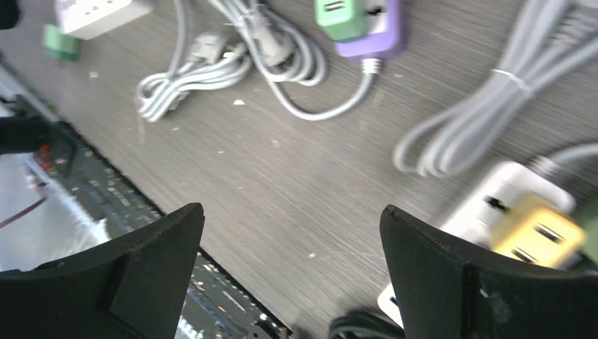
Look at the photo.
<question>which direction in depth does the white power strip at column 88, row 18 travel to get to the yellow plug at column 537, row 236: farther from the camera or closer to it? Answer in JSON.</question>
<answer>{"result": "closer"}</answer>
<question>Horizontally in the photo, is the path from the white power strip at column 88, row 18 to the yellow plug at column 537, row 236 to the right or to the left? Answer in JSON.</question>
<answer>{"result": "right"}</answer>
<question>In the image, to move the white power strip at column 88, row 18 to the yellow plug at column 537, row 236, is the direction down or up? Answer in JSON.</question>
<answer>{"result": "down"}</answer>
